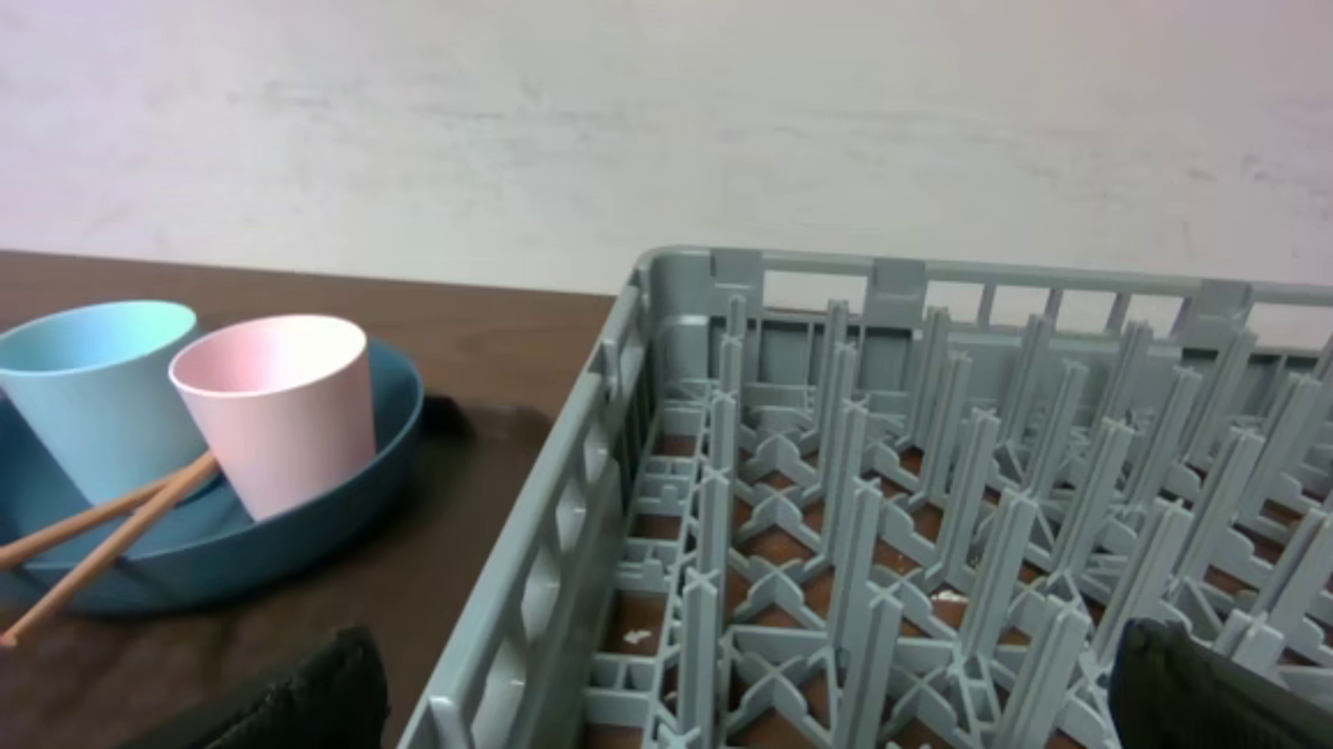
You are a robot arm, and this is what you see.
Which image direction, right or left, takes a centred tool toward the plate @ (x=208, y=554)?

left

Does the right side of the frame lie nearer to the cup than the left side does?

no

